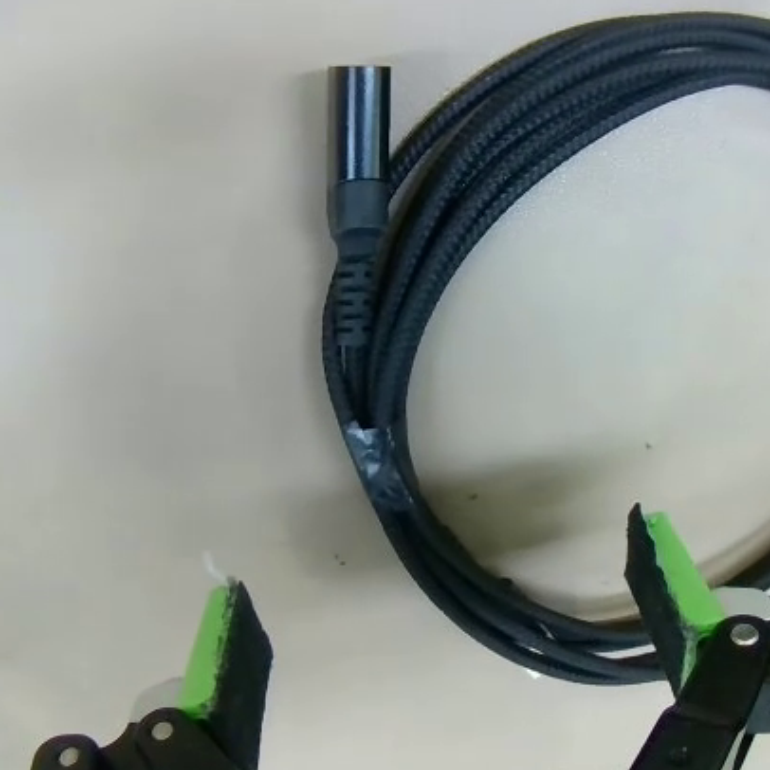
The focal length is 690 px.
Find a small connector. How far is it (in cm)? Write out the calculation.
Location: (357, 205)
Edges: (359, 67), (359, 346)
Apparent size = 346 - 67 = 279 px
Real size ≈ 5.4 cm
Depth = focal length × real size / apparent size = 690 × 5.4 / 279 = 13.4 cm
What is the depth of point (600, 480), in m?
0.17
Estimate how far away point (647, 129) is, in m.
0.14
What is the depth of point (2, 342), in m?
0.14
